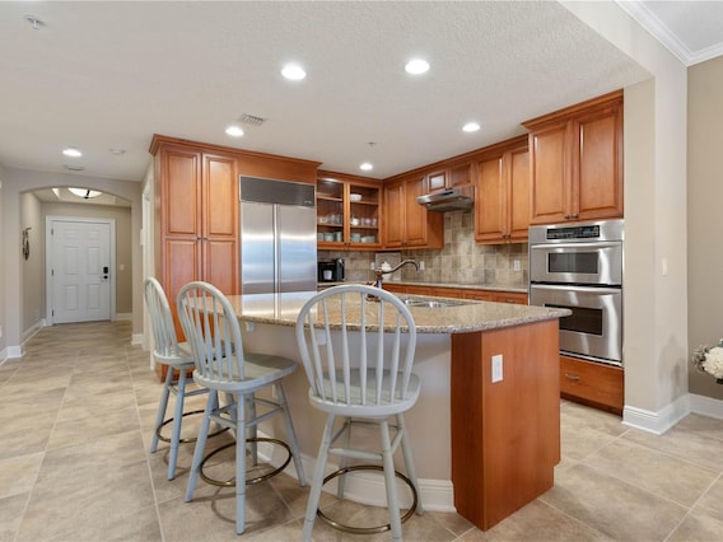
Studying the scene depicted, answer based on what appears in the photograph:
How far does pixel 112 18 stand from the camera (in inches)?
75.5

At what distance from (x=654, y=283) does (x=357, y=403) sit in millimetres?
2262

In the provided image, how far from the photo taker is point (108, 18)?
1.92 meters

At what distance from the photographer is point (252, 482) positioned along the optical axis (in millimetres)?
1846

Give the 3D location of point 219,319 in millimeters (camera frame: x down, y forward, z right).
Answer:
(237, 1879, -686)

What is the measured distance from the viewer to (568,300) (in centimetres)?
297

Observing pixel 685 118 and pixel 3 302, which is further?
pixel 3 302

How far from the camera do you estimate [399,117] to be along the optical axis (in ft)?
10.7

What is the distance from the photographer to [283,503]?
1.79 meters

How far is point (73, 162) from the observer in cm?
456

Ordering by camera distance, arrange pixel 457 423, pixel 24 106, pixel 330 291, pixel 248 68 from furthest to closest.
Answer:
pixel 24 106, pixel 248 68, pixel 457 423, pixel 330 291

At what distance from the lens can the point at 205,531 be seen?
1601mm

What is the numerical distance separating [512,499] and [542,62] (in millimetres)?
2404

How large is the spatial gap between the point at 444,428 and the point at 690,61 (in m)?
3.13

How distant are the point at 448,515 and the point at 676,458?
57.9 inches

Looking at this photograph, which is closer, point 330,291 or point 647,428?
point 330,291

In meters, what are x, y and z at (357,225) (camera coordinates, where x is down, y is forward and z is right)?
(-0.63, 5.39, -0.06)

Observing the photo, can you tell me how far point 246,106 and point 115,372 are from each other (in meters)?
3.10

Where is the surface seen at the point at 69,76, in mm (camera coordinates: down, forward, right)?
(-1250, 2506, -1881)

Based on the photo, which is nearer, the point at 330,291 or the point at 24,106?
the point at 330,291

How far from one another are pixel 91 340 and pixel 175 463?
4.91m

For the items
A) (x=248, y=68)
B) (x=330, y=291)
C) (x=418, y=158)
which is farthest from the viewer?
(x=418, y=158)

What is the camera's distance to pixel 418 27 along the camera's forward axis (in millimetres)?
2004
